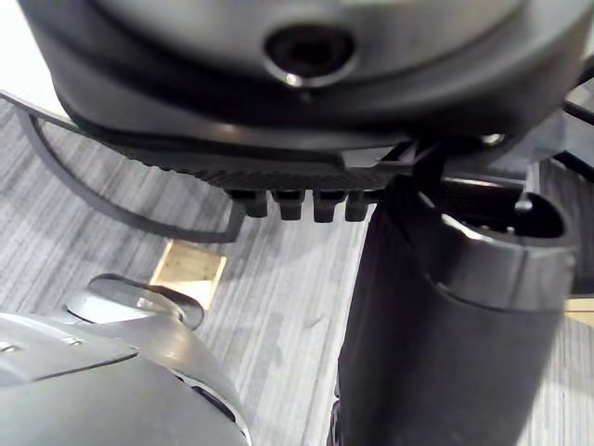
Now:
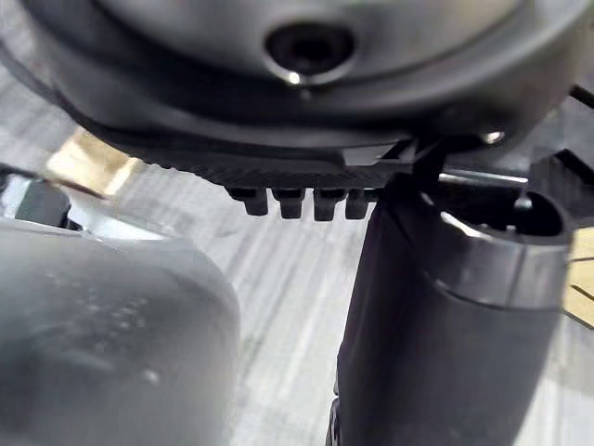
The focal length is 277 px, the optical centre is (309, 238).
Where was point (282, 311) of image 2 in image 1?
hidden
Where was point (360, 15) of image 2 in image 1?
on the gripper
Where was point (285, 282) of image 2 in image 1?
hidden
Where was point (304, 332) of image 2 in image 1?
hidden
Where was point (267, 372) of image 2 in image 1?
hidden
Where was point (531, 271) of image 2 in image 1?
moved
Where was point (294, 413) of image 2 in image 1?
out of view
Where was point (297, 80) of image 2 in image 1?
moved
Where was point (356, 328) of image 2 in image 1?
on the gripper
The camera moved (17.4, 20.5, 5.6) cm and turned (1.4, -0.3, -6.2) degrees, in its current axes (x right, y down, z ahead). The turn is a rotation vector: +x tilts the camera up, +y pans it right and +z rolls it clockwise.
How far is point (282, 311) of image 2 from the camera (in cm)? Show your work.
Match in image 1: hidden, so can't triangulate
Depth ≈ 64.6 cm
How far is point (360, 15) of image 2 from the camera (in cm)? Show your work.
Match in image 1: it moves with the camera, so can't triangulate
Depth ≈ 3.6 cm
